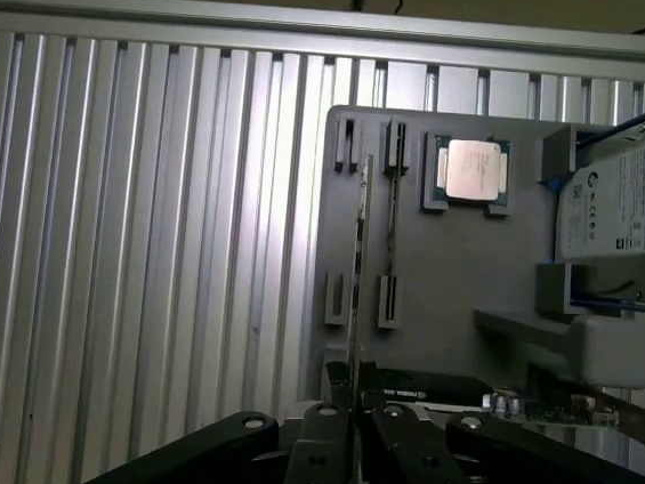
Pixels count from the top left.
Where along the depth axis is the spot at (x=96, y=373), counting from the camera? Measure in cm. Looks like 32.2 cm.
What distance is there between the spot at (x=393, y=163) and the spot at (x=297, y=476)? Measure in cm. Roughly 25.3 cm in a straight line.
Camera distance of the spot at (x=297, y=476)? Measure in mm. That's 79 mm.
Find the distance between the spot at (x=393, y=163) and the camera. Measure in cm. The depth is 30.7 cm.
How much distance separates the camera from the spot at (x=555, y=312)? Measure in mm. I'd say 299 mm.
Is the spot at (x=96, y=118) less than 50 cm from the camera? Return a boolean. True
